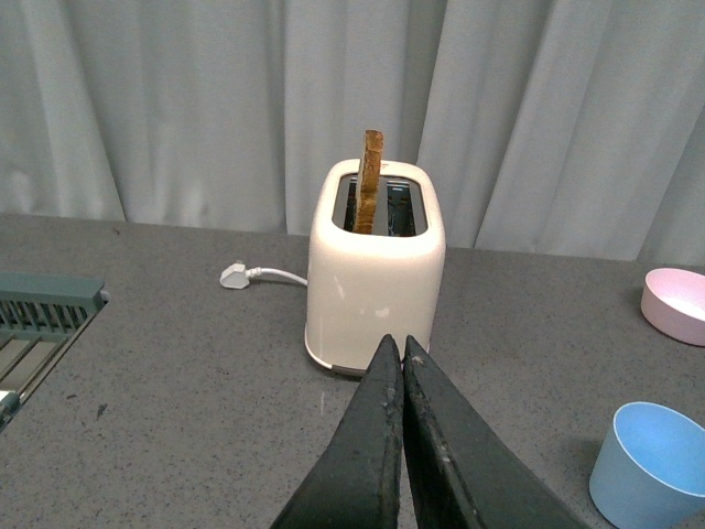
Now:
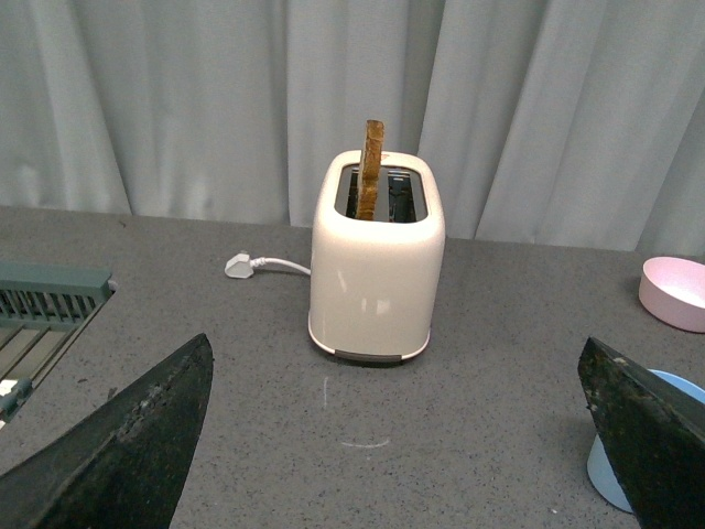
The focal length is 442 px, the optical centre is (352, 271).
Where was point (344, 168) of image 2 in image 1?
[342, 177]
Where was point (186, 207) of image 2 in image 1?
[181, 214]
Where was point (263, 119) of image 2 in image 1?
[260, 126]
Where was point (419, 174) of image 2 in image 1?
[418, 185]
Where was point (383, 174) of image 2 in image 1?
[382, 185]
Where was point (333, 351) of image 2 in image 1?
[330, 366]
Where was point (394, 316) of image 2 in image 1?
[393, 331]
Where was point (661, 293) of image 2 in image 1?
[663, 305]
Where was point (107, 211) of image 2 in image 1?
[101, 217]
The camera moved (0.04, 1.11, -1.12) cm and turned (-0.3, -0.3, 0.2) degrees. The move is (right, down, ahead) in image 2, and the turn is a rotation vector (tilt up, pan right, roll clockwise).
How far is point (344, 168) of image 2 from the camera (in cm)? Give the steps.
Match in image 1: (342, 177)
Lens distortion: small
Without the rotation = (342, 177) rotated by (0.3, 0.3, -0.2) degrees = (344, 175)
Parallax in y = 175 − 168 = 7 px, too small to triangulate
Depth by eye ≈ 49.9 cm
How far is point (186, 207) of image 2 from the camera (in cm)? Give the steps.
Match in image 1: (181, 214)
Lens distortion: small
Without the rotation = (181, 214) rotated by (0.3, 0.3, -0.2) degrees = (183, 212)
Parallax in y = 212 − 207 = 5 px, too small to triangulate
Depth by eye ≈ 73.7 cm
